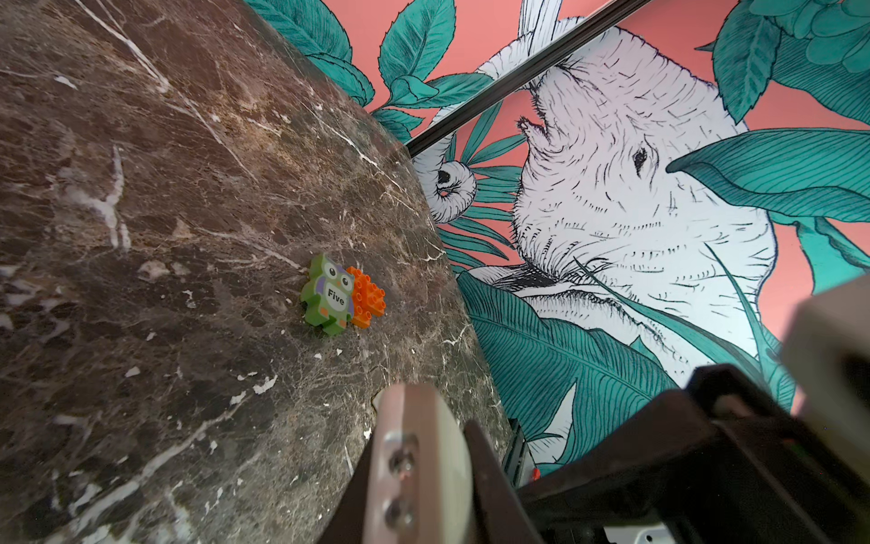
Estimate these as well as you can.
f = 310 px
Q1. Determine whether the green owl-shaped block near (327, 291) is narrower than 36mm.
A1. no

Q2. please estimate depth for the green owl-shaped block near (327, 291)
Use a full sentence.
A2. Seen from the camera, the green owl-shaped block near (327, 291) lies at a depth of 299mm.

